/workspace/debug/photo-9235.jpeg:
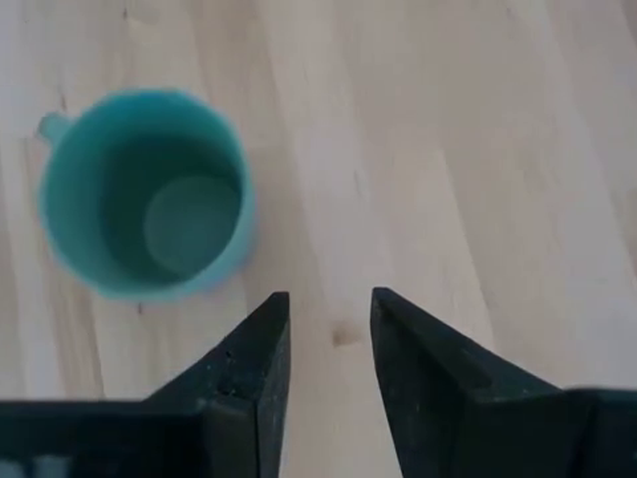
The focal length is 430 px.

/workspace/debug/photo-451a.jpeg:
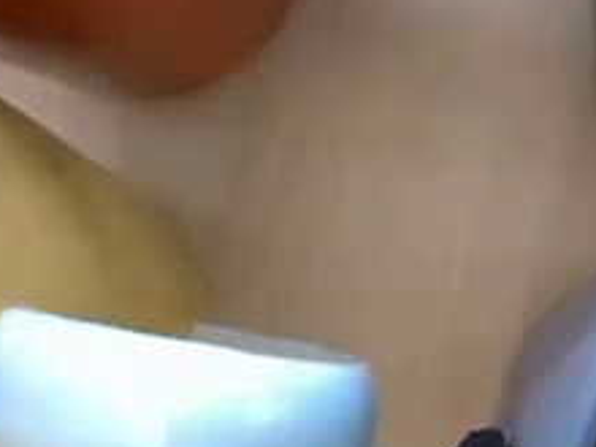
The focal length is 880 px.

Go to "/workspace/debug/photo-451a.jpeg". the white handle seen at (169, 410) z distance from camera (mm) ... 83
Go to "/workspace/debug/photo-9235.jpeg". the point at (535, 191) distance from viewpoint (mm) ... 277
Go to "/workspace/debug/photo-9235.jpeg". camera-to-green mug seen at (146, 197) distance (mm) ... 251
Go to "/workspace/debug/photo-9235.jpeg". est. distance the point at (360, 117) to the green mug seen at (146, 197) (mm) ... 143
